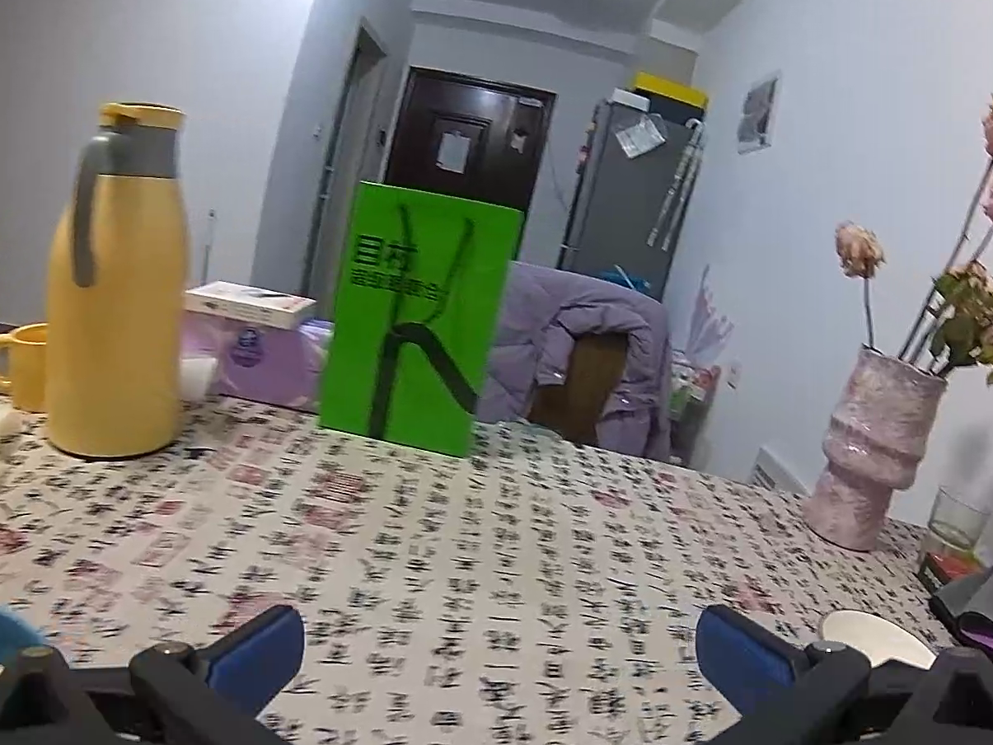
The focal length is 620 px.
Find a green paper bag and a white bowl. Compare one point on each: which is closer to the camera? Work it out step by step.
Green paper bag: pixel (423, 269), depth ≈ 62.1 cm
White bowl: pixel (877, 637), depth ≈ 40.5 cm
Compare the depths: 40.5 < 62.1
Answer: white bowl
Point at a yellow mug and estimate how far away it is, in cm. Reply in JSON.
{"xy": [25, 384], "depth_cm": 51.4}
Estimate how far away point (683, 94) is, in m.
2.878
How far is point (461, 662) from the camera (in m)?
0.374
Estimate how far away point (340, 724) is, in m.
0.301
